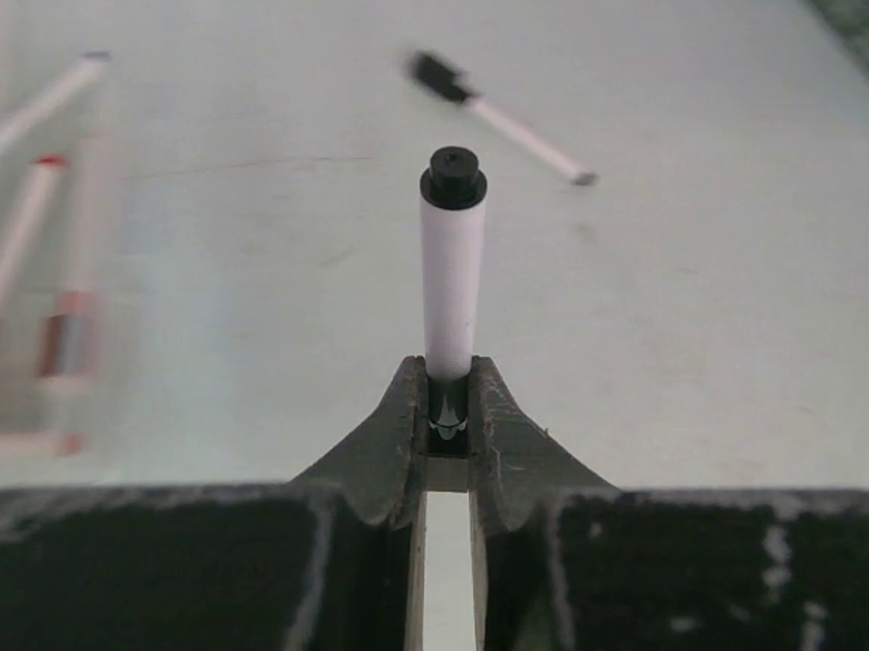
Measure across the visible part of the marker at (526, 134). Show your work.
Real size: about 11.0 cm
Opposite edges: (413, 60), (596, 180)
Size in the image = sqrt((596 - 413)^2 + (180 - 60)^2) = 219 px
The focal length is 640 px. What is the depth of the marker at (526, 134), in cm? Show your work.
Distance = focal length * real size / size in the image = 640 * 11.0 / 219 = 32.1 cm
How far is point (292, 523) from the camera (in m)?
0.033
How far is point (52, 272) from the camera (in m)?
0.263
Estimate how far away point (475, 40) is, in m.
0.338
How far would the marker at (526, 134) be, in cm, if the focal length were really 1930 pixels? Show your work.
Distance = focal length * real size / size in the image = 1930 * 11.0 / 219 = 96.9 cm
